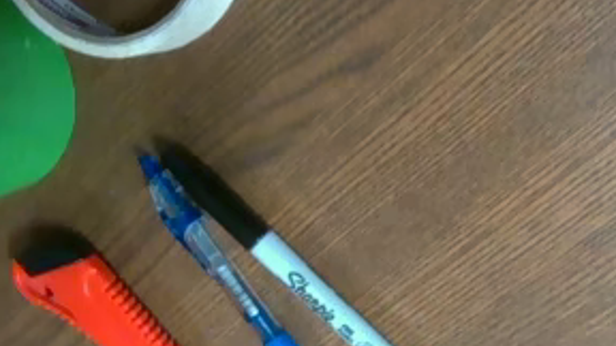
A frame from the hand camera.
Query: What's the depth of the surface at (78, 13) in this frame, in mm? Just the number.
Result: 272
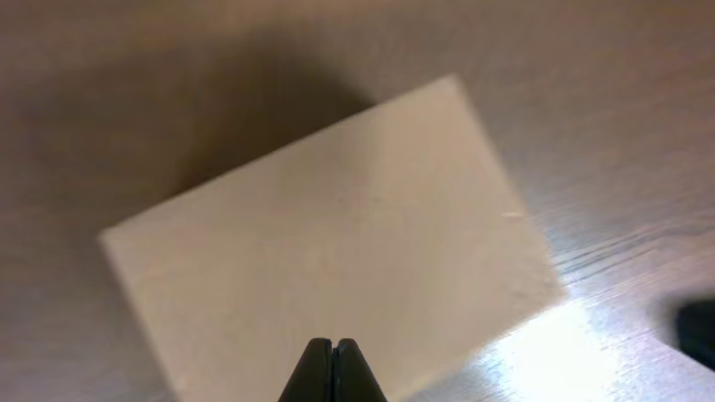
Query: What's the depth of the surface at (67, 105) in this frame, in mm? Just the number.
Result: 279
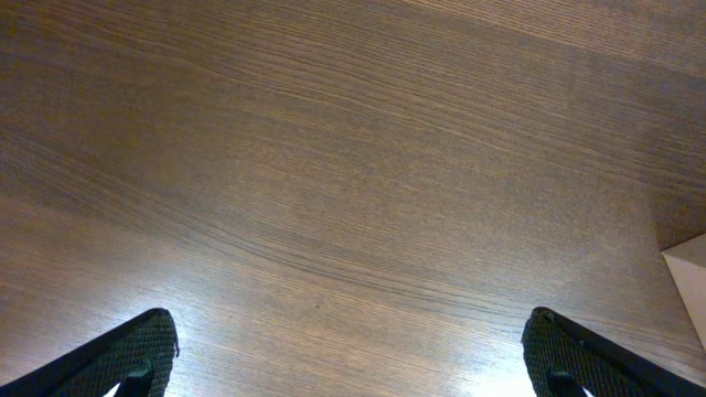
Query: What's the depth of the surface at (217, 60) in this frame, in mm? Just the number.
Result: 338
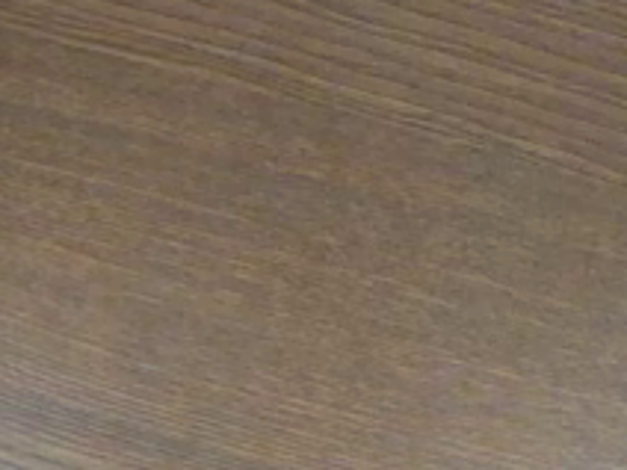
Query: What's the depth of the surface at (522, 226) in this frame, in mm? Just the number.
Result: 342
